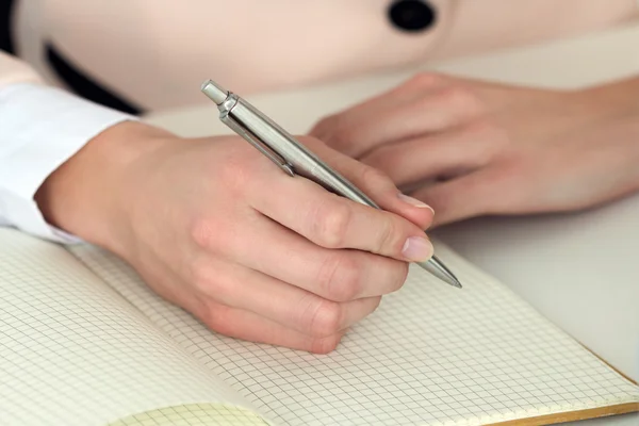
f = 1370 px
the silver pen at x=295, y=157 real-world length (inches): 5
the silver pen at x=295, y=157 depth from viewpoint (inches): 21
